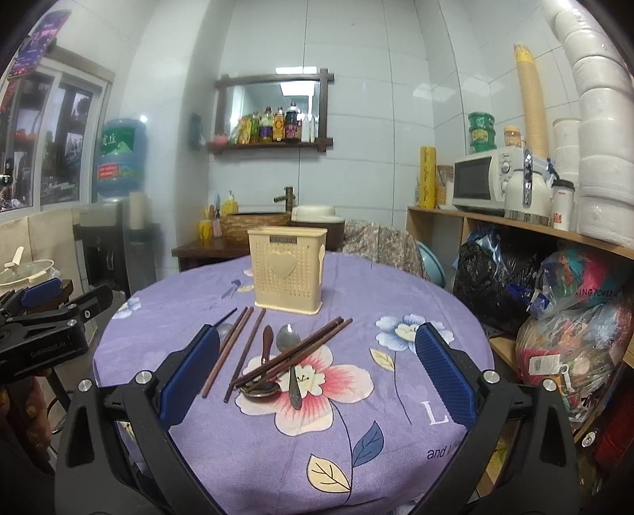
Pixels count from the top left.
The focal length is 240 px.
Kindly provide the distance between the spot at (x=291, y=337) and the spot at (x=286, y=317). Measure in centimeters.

8.8

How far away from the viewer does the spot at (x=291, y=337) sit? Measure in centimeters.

35.4

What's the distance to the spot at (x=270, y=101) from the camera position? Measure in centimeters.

131.4

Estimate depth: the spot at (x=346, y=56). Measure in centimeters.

123.0

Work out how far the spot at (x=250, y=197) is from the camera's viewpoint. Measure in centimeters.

144.6

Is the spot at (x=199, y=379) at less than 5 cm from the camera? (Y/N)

N

